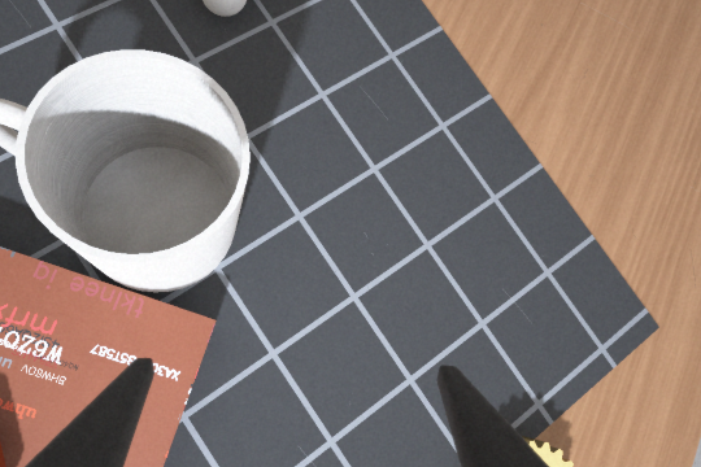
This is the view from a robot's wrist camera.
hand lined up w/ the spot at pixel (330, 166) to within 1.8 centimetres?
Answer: No
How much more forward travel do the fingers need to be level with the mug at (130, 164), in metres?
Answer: Approximately 0.179 metres
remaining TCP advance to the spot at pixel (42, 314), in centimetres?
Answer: Approximately 10.5 centimetres
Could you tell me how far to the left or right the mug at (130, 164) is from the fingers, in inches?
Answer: Left 3.8 inches
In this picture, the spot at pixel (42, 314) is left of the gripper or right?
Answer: Left
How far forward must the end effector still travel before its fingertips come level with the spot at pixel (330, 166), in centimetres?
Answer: Approximately 20.3 centimetres
